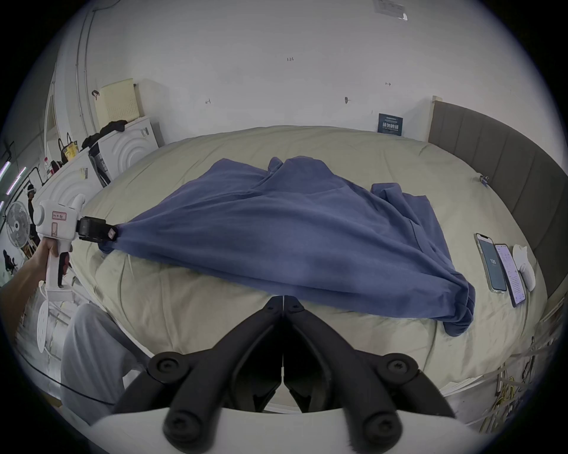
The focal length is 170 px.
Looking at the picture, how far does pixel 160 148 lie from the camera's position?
3.304 feet

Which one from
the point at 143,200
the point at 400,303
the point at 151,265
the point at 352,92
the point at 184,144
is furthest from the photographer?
the point at 184,144

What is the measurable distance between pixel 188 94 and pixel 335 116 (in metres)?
1.132

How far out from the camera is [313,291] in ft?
0.585

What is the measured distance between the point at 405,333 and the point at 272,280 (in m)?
0.171

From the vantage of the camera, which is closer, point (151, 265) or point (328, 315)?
point (328, 315)

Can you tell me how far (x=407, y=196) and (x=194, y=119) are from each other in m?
1.502

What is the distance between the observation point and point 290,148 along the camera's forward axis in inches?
21.43

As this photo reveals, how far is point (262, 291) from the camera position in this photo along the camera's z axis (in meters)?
0.188

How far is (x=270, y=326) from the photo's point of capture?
0.245 feet

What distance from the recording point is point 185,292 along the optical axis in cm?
18.9

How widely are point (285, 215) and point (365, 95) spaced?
3.552ft

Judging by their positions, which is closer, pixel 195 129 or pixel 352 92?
pixel 352 92

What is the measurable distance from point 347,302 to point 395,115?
120.7cm

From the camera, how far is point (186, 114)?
40.63 inches

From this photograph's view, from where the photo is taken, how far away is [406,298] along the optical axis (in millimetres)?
151

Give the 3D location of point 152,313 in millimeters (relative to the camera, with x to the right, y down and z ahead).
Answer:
(-182, 120, 165)

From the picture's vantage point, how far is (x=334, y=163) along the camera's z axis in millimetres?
427

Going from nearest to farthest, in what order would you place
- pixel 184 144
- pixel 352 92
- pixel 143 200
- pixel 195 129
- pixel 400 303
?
pixel 400 303 → pixel 143 200 → pixel 352 92 → pixel 184 144 → pixel 195 129

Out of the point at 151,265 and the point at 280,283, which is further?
the point at 151,265

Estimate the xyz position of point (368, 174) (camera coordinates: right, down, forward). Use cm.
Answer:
(21.1, -13.1, 37.4)

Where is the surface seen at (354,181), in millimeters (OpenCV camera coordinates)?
(161, -105, 352)

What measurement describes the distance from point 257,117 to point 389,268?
1197mm
